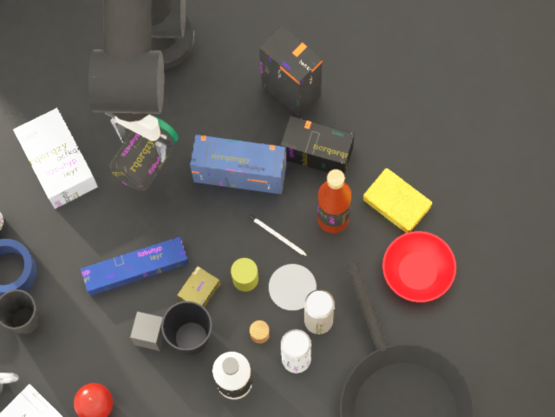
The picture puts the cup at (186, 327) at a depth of 2.49 metres.
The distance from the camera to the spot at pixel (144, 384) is 2.46 metres.
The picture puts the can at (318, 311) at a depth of 2.36 metres.
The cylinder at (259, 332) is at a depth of 2.45 metres.
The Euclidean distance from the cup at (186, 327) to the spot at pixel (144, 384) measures 0.13 metres.
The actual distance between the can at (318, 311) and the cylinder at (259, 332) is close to 0.15 metres.
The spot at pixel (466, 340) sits 2.48 metres from the camera.
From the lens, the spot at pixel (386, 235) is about 2.54 metres away.
